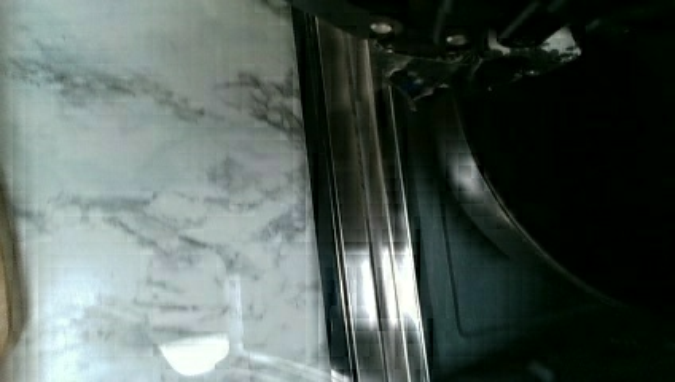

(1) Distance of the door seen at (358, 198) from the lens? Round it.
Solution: I'd say 21 centimetres.
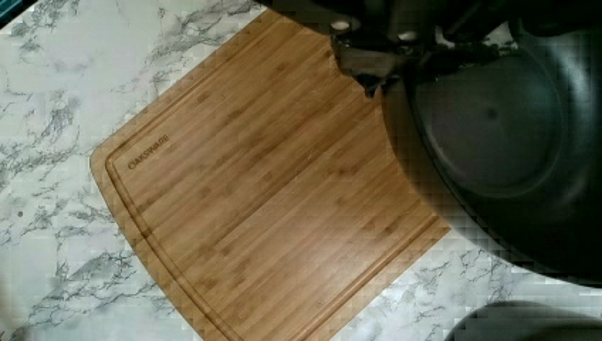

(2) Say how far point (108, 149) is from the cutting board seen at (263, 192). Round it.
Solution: It comes to 17 centimetres.
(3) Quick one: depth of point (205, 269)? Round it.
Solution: Its depth is about 43 centimetres.
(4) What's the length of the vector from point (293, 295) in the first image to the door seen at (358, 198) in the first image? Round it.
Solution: Somewhere around 6 centimetres.
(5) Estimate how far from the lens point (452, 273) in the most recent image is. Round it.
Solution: Its depth is about 42 centimetres.
